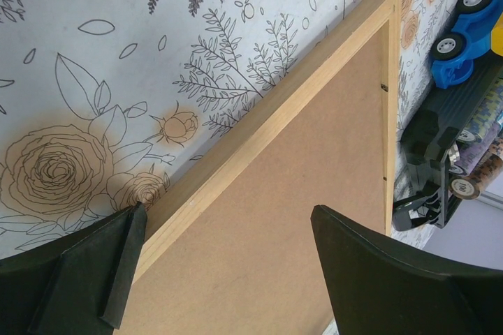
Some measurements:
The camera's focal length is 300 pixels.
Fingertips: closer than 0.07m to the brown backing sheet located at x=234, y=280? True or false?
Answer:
false
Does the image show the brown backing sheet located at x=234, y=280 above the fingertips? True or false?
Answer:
false
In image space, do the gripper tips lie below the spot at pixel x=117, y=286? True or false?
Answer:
false
